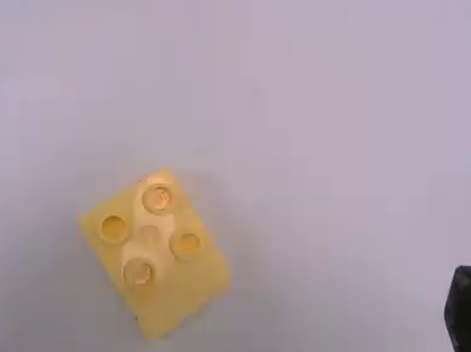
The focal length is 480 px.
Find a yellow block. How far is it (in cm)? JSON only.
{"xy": [155, 250], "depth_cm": 14.2}
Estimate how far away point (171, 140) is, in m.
0.168
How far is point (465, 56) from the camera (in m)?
0.210
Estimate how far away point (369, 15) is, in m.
0.200
